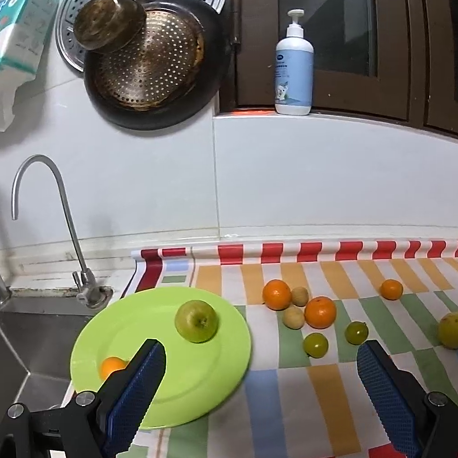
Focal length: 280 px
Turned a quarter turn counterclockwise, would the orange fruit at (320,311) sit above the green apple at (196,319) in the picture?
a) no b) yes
b
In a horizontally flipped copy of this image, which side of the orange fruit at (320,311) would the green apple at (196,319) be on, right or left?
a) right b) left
a
